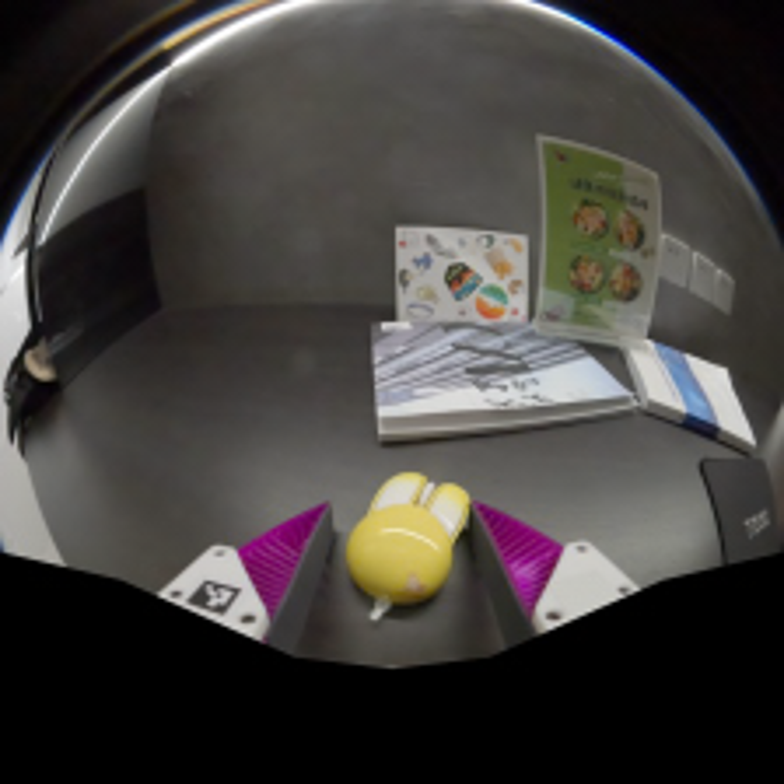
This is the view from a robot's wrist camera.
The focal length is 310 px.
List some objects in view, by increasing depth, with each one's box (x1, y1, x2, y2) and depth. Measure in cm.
- yellow bunny toy: [346, 472, 469, 620]; 13.5 cm
- thick book: [371, 322, 637, 441]; 32.0 cm
- white card with stickers: [396, 228, 528, 322]; 44.0 cm

